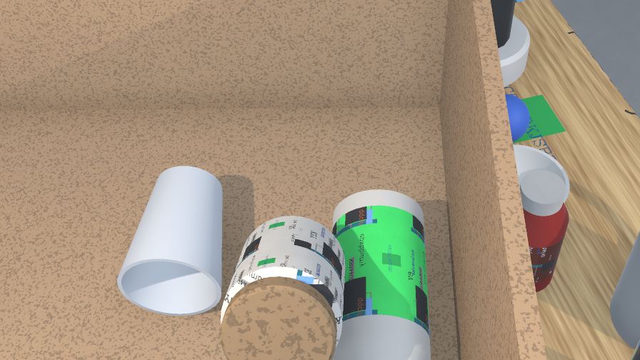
Q1. Which one is closer up, the jar at column 285, row 293 or the cup at column 178, row 238?
A1. the jar

Q2. Given 510 mm, is the surface at column 157, row 81 nearer the camera than that? Return a boolean.
A2. false

Q3. Depth to the surface at column 528, row 196, please. (in millimetres)
A3. about 529 mm

Q4. How much distance separates the camera from the surface at column 447, row 233, in millimetres?
A4. about 630 mm

Q5. How far does the camera sit from the surface at column 176, row 303, in millimetres?
A5. about 596 mm

